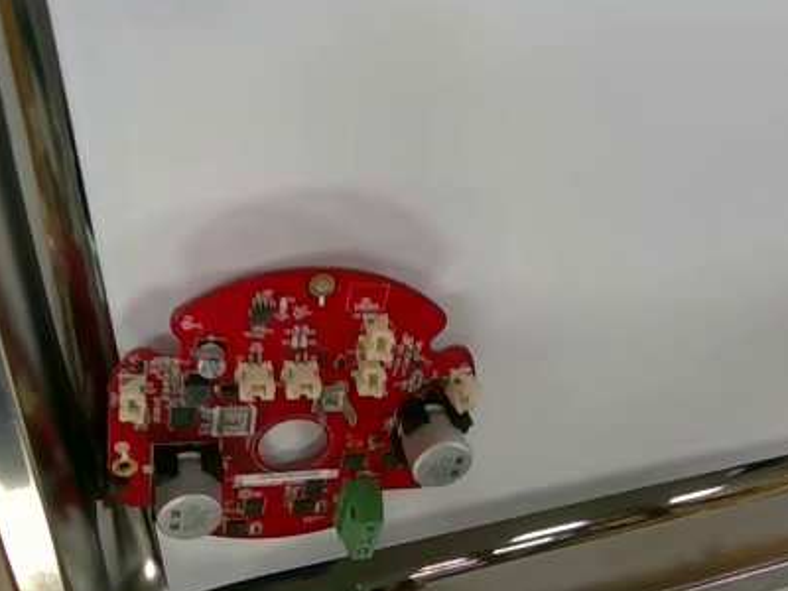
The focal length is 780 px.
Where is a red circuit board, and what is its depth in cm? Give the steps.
Pixel: (304, 333)
Endpoints: (111, 402), (404, 402)
Size in pixels = 404 - 111 = 293 px
Physical size ~ 7.2 cm
Distance = focal length * physical size / size in pixels = 780 * 7.2 / 293 = 19.2 cm
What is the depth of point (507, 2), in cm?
17.5
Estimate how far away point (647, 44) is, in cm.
18.8
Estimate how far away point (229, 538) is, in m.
0.21
